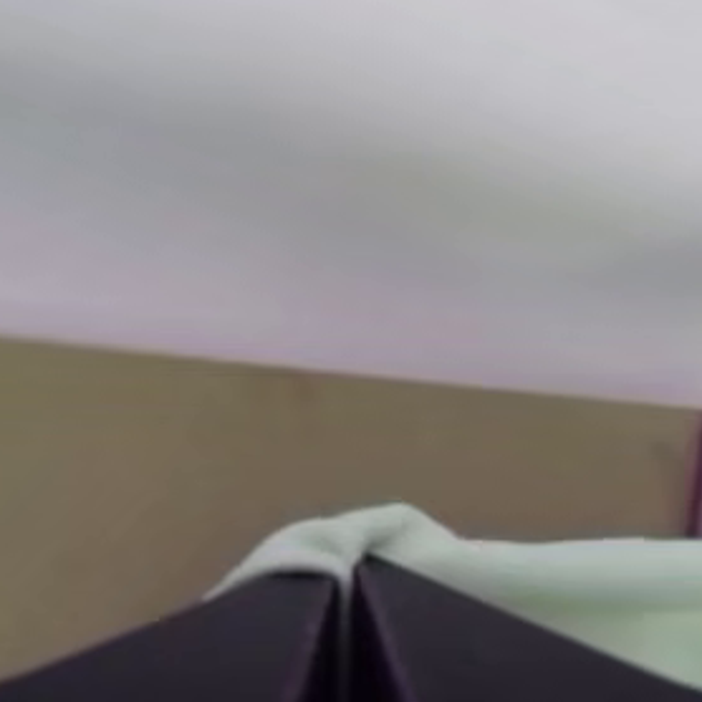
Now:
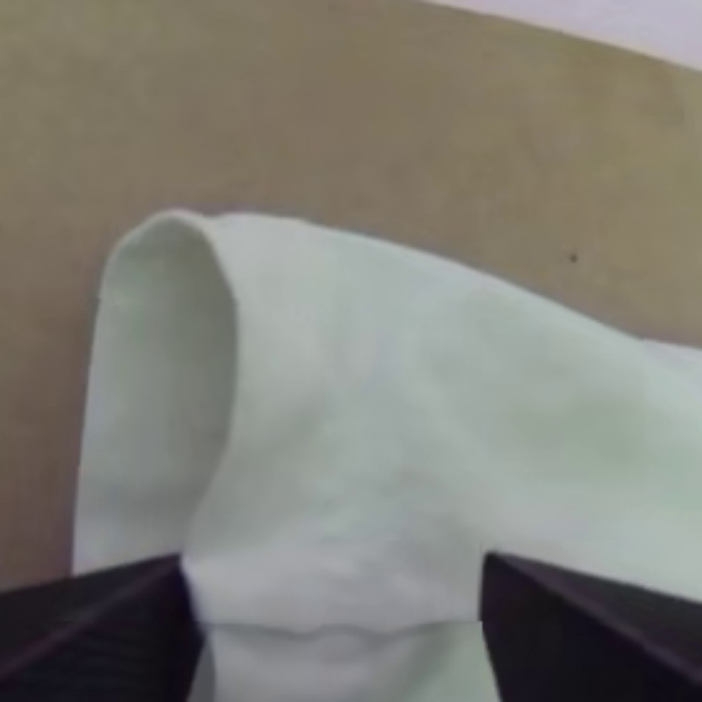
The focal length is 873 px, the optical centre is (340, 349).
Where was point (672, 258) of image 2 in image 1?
[299, 464]
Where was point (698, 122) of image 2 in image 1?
[329, 398]
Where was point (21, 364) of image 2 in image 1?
[11, 488]
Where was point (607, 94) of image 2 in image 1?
[271, 389]
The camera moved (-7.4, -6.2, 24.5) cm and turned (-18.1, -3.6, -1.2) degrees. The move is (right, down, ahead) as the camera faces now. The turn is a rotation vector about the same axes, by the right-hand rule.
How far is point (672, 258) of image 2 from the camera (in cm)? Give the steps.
Same point in image 1: (299, 464)
Lens distortion: too large to triangulate
Depth by eye ≈ 20.1 cm
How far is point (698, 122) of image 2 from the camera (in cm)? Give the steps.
Same point in image 1: (329, 398)
Lens distortion: too large to triangulate
Depth by eye ≈ 22.0 cm
